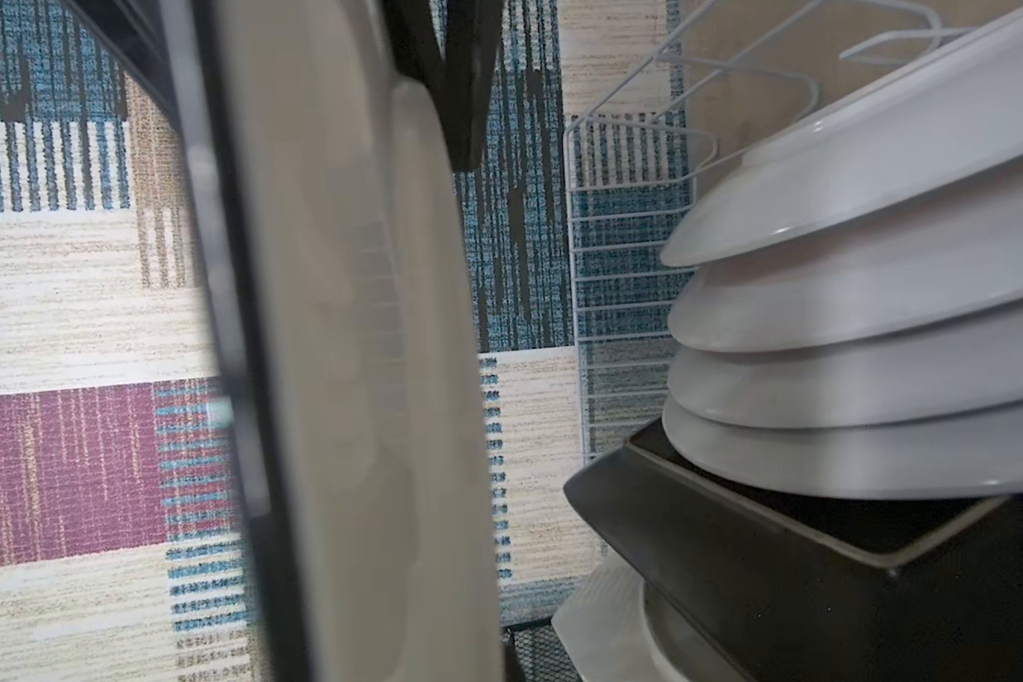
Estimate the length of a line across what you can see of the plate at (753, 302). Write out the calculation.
True size ≈ 2.9 cm
Edge pixels: (970, 178), (1015, 299)
Size in the image = √((1015 − 970)² + (299 − 178)²) = 129 px
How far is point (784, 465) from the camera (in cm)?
16.7
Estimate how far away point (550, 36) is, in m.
0.539
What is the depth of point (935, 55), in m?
0.166
